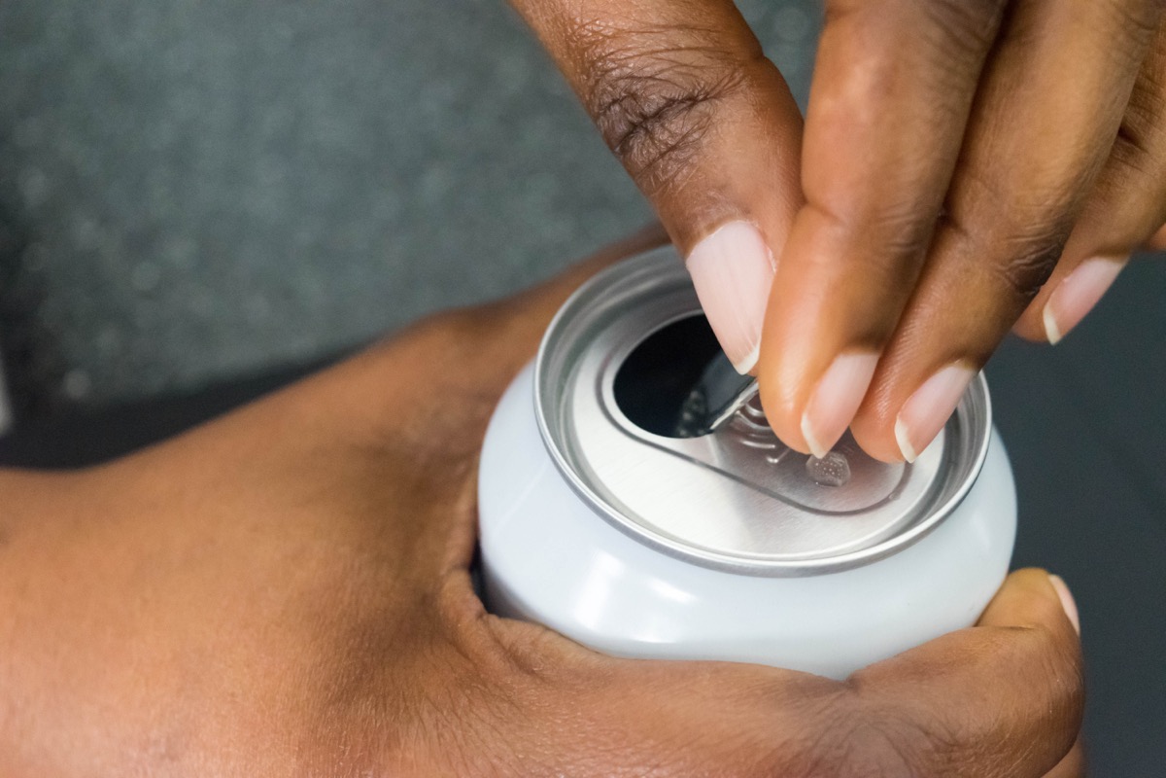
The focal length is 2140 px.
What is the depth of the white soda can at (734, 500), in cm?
24.0
